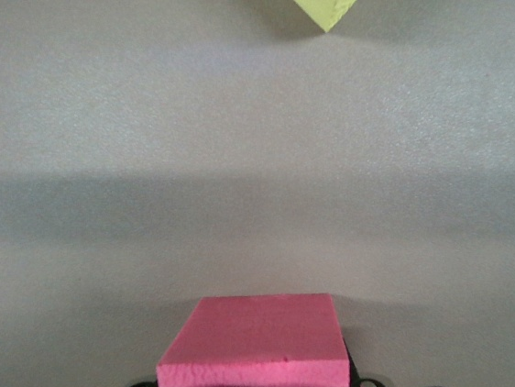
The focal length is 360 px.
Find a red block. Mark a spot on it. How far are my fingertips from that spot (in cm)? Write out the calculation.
Where the fingertips would meet: at (264, 350), depth ≈ 16.4 cm
Red block: at (254, 367), depth ≈ 10.8 cm
Forward = object depth − fingertip depth = 10.8 − 16.4 = -5.6 cm
Right of the fingertips ≈ 0.1 cm
Down from the fingertips ≈ -1.5 cm
Total distance = √(forward² + right² + down²) = √((-5.6)² + 0.1² + (-1.5)²) = 5.8 cm
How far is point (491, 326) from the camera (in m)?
0.166
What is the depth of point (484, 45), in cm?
14.6
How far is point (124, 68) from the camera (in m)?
0.149
